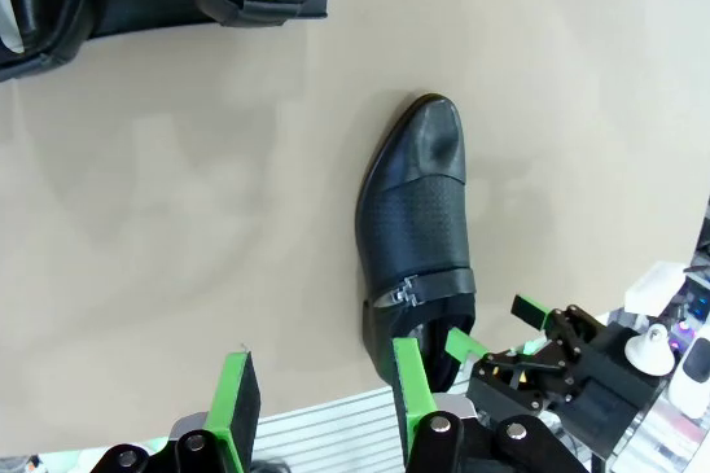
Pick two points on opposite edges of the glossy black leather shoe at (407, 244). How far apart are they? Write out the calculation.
Physical size: about 9.6 cm
Edges: (358, 248), (466, 240)
Size in pixels = sqrt((466 - 358)^2 + (248 - 240)^2) = 108 px
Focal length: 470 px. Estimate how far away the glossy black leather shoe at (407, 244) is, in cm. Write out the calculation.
Distance from the camera = focal length * physical size / size in pixels = 470 * 9.6 / 108 = 41.8 cm
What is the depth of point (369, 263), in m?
0.408
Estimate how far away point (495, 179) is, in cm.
45.3
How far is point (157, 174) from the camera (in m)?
0.348
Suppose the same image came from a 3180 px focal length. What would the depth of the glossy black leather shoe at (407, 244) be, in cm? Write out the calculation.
Distance from the camera = focal length * physical size / size in pixels = 3180 * 9.6 / 108 = 282.7 cm
